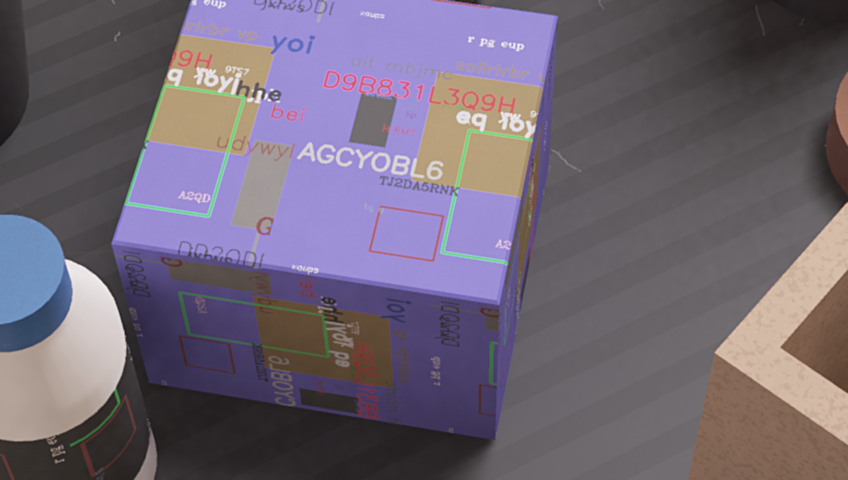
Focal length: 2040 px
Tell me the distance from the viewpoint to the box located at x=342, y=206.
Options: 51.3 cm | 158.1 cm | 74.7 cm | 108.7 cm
51.3 cm
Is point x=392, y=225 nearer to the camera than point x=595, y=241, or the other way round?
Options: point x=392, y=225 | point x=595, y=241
point x=392, y=225
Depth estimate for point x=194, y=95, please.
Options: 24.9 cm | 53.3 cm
53.3 cm
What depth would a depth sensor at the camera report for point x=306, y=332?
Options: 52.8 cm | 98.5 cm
52.8 cm
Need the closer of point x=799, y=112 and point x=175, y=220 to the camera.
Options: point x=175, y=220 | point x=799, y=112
point x=175, y=220
